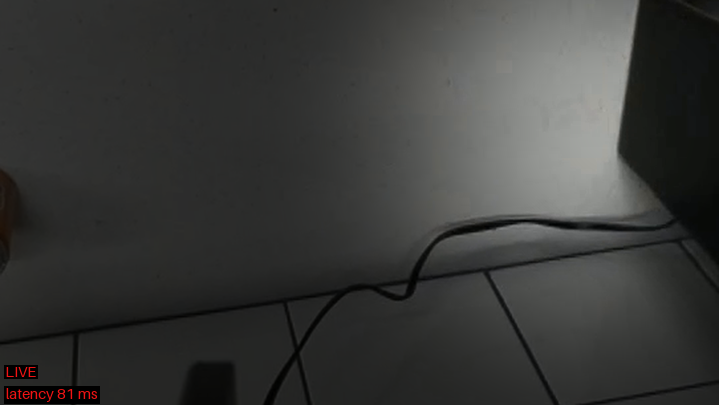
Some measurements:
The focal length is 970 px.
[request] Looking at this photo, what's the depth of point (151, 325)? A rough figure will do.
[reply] about 912 mm
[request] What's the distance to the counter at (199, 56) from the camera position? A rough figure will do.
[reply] about 793 mm
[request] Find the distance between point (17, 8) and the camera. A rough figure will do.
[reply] about 742 mm
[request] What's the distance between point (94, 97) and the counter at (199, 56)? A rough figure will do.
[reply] about 92 mm
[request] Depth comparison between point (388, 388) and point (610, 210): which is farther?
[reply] point (610, 210)
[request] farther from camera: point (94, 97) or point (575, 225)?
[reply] point (575, 225)
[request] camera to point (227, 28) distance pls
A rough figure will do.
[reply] about 786 mm
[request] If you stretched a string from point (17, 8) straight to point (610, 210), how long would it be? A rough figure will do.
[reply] about 572 mm
